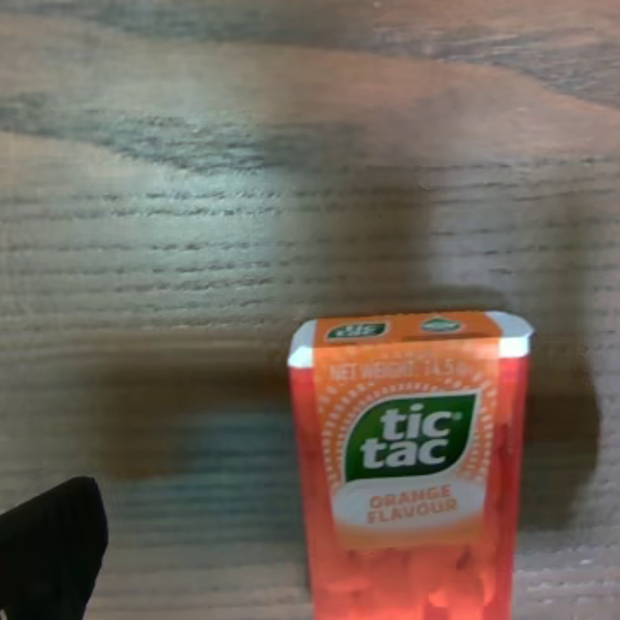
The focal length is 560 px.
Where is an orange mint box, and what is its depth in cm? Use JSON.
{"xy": [405, 379], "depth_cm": 8.5}
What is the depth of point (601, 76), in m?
0.089
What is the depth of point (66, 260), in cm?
9.3
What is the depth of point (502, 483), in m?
0.092
